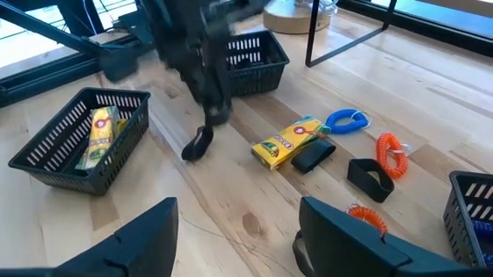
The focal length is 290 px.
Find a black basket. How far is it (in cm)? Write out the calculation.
Location: (54, 151)
Endpoints: (55, 114), (127, 161)
Size in pixels = √((127 - 55)² + (161 - 114)²) = 86 px
True size ≈ 11.5 cm
Distance from the camera = focal length · true size / size in pixels = 290 · 11.5 / 86 = 38.8 cm
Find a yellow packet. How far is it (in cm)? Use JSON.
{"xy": [101, 132], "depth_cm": 36.1}
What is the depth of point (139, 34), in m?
0.60
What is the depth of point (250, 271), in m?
0.26
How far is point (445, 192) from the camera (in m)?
0.29
